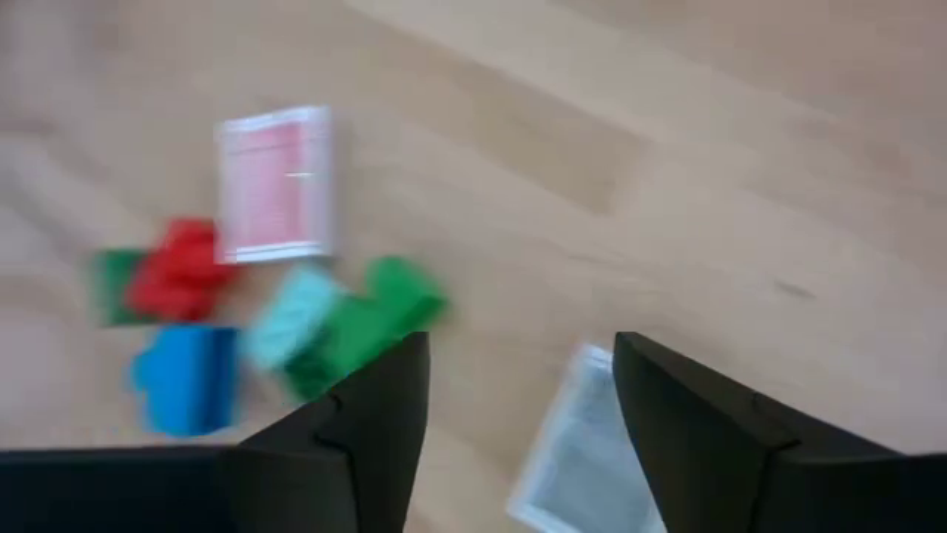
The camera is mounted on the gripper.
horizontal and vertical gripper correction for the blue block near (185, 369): left: 18.0 cm / down: 9.6 cm
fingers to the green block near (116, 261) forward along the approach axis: 18.6 cm
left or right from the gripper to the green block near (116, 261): left
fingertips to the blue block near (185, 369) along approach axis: 14.2 cm
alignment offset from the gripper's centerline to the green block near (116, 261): left: 23.9 cm / down: 4.5 cm
